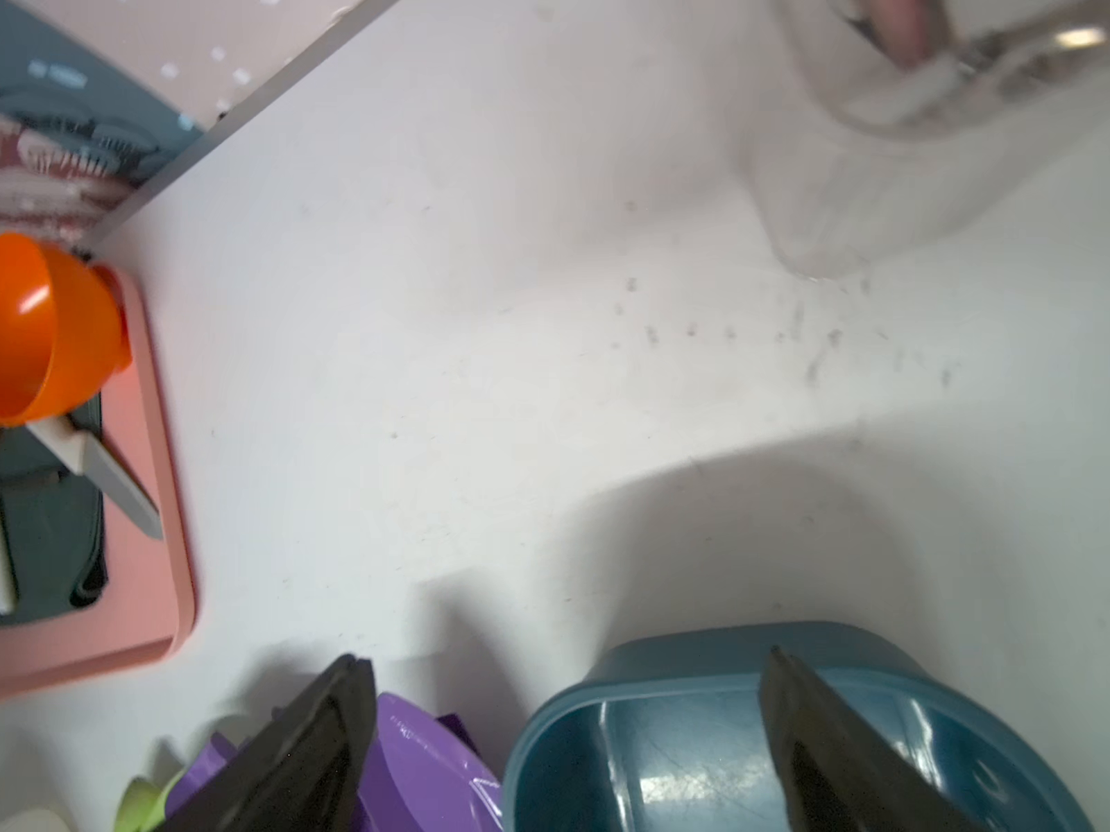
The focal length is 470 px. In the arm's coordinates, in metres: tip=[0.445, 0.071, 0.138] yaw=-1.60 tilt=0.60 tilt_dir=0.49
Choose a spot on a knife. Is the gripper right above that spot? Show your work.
Knife: pixel (81, 452)
Going straight down, the gripper lands at: (651, 546)
Gap right in the image ≈ -0.403 m
Gap up in the image ≈ 0.034 m
Image right, in the arm's axes = (cos(yaw), sin(yaw)) = (cos(-1.60), sin(-1.60)) = (-0.029, -1.000)
Image up, in the arm's axes = (-sin(yaw), cos(yaw)) = (1.000, -0.029)
Move = gap right × image right + gap up × image up = -0.403 × (-0.029, -1.000) + 0.034 × (1.000, -0.029) = (0.046, 0.402) m
Target = tip + move = (0.445, 0.071) + (0.046, 0.402) = (0.491, 0.473) m
Length of the move = √(0.046² + 0.402²) = 0.405 m
Lined up (within 0.02 m)? 0.405 ≥ 0.02, so no
